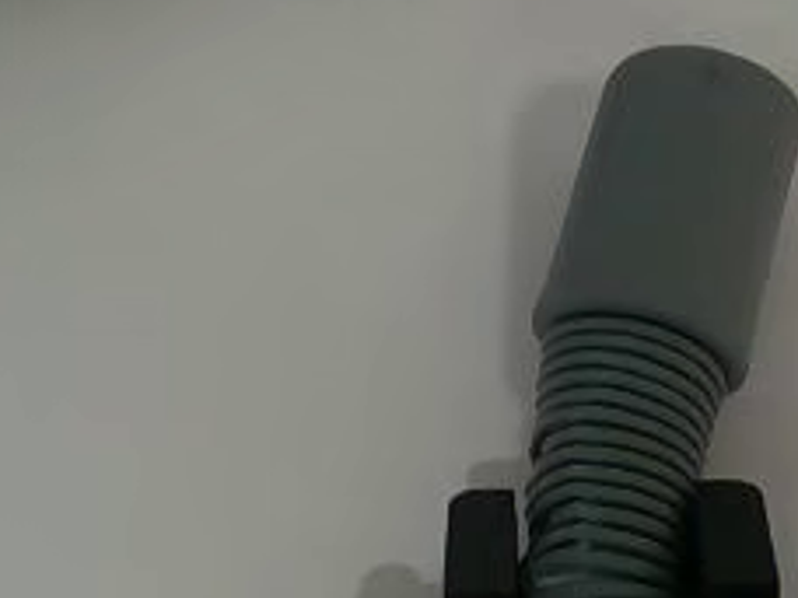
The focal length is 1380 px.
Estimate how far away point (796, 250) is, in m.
0.201
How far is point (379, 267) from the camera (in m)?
0.201
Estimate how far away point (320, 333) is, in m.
0.198
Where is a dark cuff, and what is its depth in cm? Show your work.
Pixel: (673, 201)
Opposite edges: (579, 177), (773, 235)
Span in pixels = √((773 - 579)² + (235 - 177)²) = 202 px
Physical span ≈ 2.7 cm
Distance = focal length × physical span / span in pixels = 1380 × 2.7 / 202 = 18.4 cm
